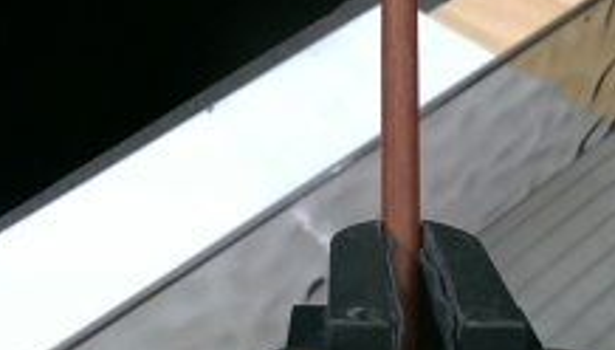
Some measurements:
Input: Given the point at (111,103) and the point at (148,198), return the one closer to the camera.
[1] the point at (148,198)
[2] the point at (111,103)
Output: [1] the point at (148,198)
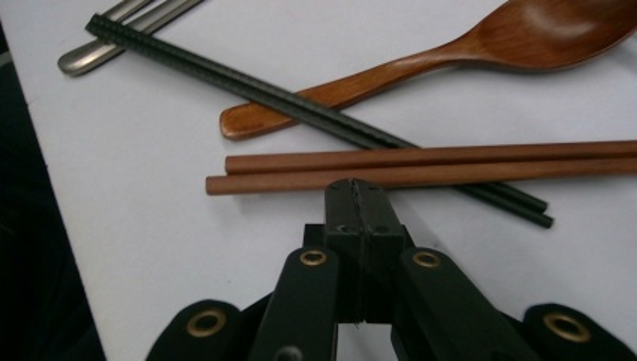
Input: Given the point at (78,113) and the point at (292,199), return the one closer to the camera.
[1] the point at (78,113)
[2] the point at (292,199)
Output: [2] the point at (292,199)
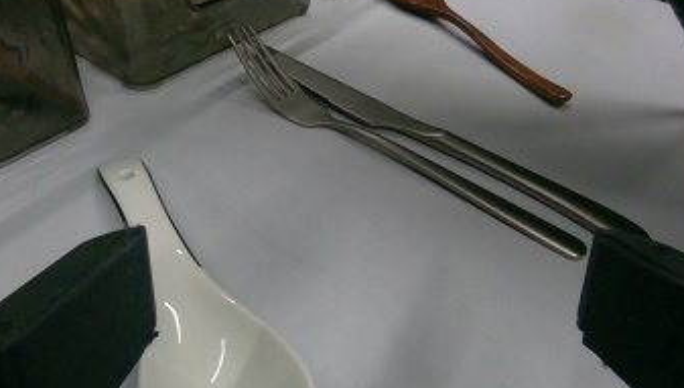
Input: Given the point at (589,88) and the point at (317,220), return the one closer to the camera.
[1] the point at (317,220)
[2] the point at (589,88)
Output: [1] the point at (317,220)
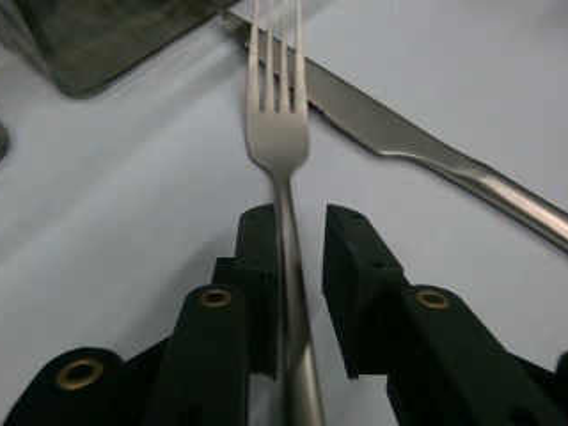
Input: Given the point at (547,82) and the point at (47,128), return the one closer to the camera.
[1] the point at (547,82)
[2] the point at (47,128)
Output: [2] the point at (47,128)
